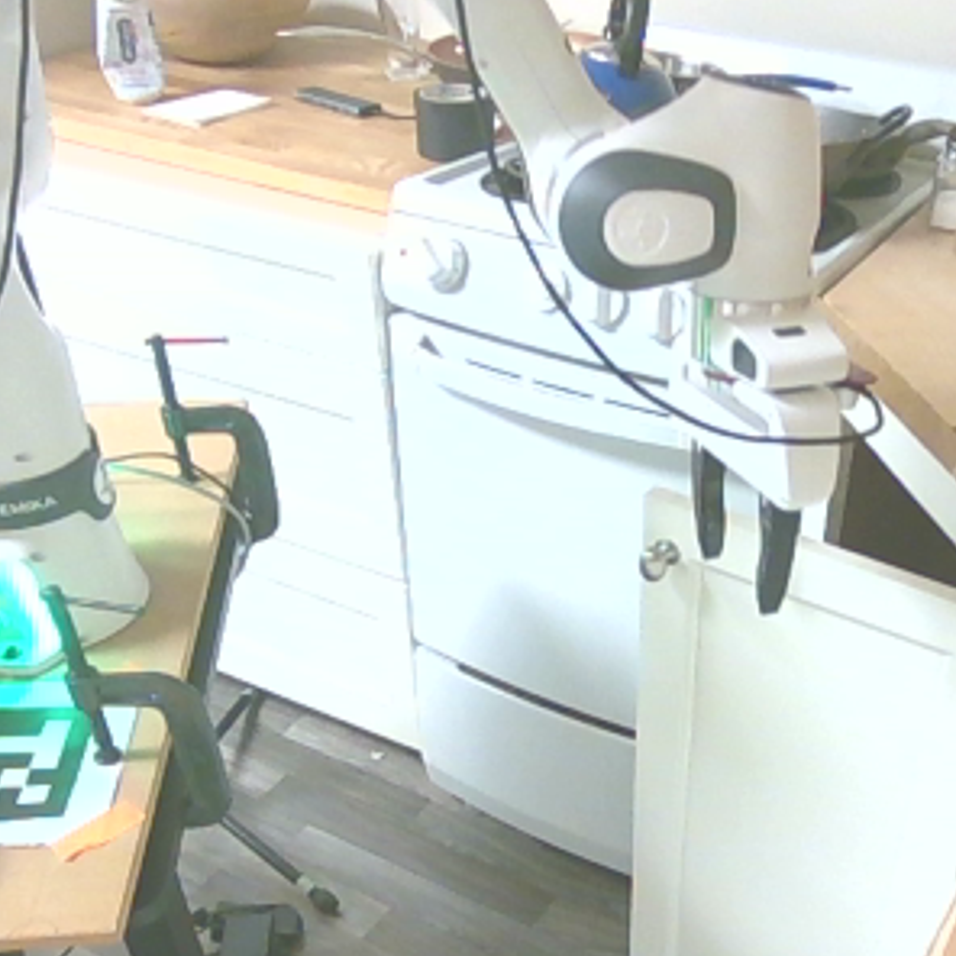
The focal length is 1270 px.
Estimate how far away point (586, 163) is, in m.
0.77
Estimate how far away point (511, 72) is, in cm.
82.7
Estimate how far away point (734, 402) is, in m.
0.89
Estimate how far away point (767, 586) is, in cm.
91.8
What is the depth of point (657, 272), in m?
0.79
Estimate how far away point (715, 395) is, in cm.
91.2
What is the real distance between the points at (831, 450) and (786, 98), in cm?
21.7
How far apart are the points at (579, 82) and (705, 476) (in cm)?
28.7
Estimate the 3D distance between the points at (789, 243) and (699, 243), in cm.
6.7
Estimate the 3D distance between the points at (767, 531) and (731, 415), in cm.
8.5
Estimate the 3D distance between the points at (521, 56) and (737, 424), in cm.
27.6
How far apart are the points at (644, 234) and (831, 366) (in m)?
0.14
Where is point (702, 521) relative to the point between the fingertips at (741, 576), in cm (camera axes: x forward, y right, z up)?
1.7, -2.9, 4.3
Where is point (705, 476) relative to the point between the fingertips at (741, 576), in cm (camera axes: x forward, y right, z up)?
-0.4, -2.7, 7.6
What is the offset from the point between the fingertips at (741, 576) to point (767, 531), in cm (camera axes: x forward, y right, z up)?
-7.7, 1.3, 2.8
